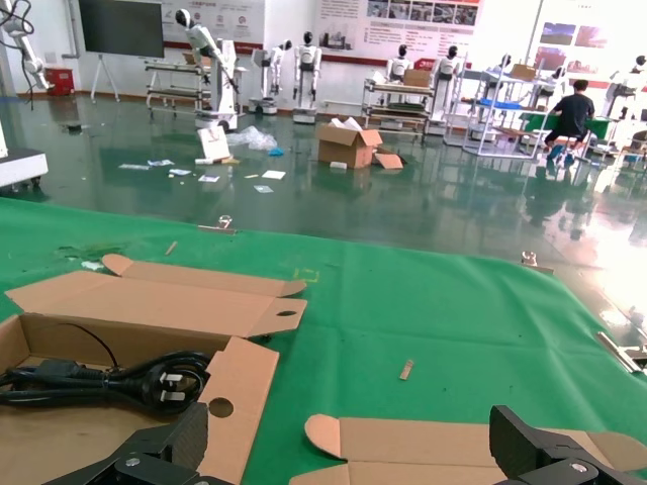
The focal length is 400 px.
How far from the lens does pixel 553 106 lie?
195.94 inches

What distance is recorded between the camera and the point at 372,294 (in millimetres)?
593

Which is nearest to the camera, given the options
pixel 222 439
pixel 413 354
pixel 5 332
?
pixel 222 439

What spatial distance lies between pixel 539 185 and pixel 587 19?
90.82 inches

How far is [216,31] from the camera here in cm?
564.4

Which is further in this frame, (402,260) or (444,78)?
(444,78)

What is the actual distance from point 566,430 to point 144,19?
6.610m

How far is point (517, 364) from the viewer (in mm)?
470

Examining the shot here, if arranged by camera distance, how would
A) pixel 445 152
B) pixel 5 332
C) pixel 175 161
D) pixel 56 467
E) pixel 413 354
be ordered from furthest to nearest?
1. pixel 445 152
2. pixel 175 161
3. pixel 413 354
4. pixel 5 332
5. pixel 56 467

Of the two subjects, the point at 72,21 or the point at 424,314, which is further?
the point at 72,21

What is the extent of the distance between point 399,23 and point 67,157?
171.45 inches

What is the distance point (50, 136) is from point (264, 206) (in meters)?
2.835

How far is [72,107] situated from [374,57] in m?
4.271

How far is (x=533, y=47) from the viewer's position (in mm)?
5048

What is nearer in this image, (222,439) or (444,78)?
(222,439)

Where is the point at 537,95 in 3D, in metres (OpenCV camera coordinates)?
(2.667, -1.889, 4.945)

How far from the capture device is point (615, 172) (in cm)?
494.4

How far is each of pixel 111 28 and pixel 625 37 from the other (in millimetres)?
6708

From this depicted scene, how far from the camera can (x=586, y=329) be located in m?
0.546

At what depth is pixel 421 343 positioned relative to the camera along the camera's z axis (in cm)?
49.5

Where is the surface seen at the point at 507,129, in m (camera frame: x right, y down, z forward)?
(2.384, -1.510, 5.146)

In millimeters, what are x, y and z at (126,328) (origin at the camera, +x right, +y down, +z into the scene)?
(-199, 84, 394)

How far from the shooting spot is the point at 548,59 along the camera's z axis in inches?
198.38
